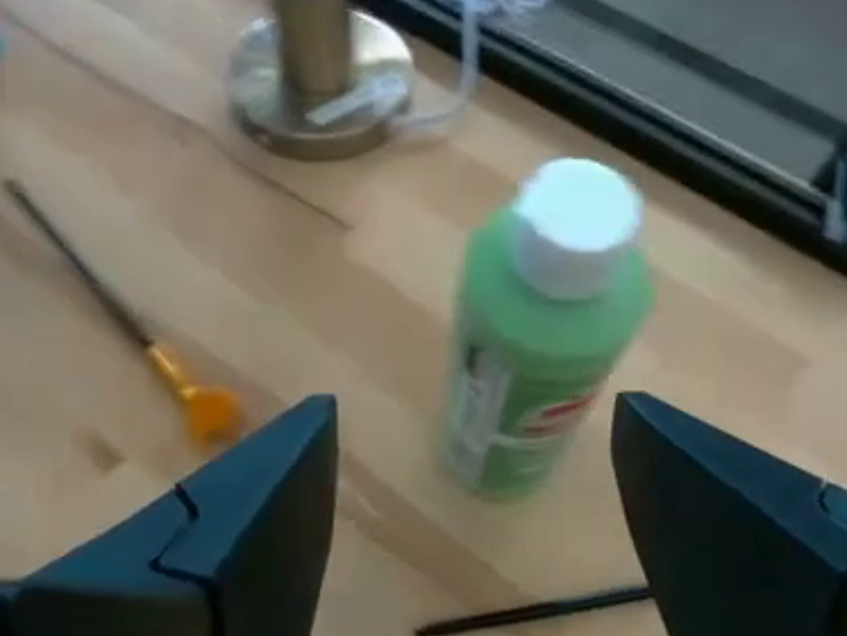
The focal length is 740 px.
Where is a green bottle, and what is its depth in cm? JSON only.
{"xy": [541, 335], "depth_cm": 18.0}
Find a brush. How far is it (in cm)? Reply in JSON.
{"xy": [110, 307], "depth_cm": 33.3}
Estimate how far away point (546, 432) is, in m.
0.224
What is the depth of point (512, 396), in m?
0.204
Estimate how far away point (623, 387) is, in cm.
32.2
